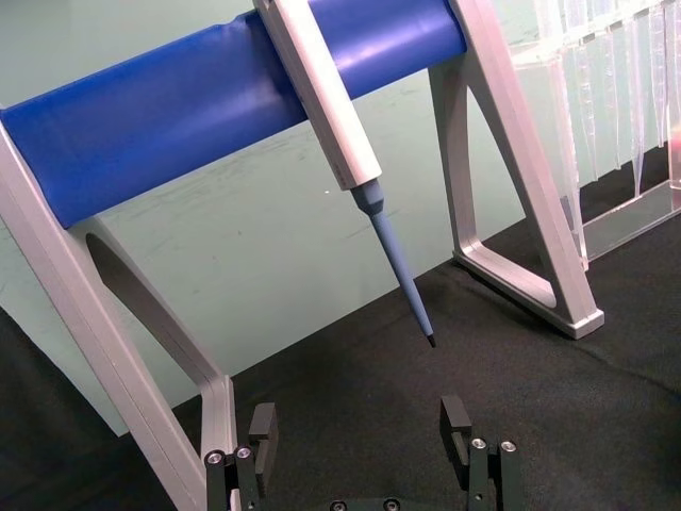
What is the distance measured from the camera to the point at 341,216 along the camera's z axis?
751mm

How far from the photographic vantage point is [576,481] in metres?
0.219

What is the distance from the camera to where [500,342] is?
32.1 cm

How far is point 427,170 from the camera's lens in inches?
29.84

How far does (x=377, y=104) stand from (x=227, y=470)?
24.92 inches

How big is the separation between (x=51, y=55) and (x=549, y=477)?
669mm

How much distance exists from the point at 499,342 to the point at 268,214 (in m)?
0.467

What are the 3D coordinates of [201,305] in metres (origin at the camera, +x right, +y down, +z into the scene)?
(-0.238, 0.095, 0.709)

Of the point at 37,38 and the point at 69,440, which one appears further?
the point at 69,440

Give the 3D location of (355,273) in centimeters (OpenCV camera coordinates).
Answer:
(2.6, 4.6, 80.4)

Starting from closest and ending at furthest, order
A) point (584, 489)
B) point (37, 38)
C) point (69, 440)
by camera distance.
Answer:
point (584, 489) → point (37, 38) → point (69, 440)

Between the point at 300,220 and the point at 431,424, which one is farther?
the point at 300,220

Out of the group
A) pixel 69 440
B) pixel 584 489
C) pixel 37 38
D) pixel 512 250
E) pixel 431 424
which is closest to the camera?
pixel 584 489

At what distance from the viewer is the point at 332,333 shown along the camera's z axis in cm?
41.3

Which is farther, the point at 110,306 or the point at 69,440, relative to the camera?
the point at 69,440

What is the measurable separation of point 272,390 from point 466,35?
317 millimetres

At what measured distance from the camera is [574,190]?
34.3 centimetres

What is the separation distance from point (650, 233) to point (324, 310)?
0.555 m

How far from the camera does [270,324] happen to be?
2.529 feet

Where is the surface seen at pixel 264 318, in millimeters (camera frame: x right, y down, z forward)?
(-141, 126, 762)

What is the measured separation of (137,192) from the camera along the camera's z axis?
0.783ft

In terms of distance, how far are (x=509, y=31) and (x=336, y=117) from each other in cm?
65.0

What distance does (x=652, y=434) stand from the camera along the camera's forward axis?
22.5cm
